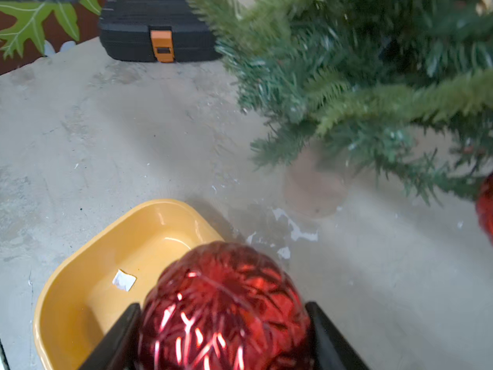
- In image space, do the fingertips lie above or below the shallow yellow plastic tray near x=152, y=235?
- The fingertips appear below the shallow yellow plastic tray near x=152, y=235 in the camera image.
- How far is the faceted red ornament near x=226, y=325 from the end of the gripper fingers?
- I estimate 0.026 metres.
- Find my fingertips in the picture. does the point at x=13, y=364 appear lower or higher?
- In the picture, the point at x=13, y=364 appears lower than the fingertips.
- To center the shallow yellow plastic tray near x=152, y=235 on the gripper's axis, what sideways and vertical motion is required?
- Shift 0.082 metres to the left and 0.117 metres down.
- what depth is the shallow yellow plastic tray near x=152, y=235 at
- The depth is 0.312 metres.
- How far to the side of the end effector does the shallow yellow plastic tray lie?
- Something like 0.082 metres to the left.
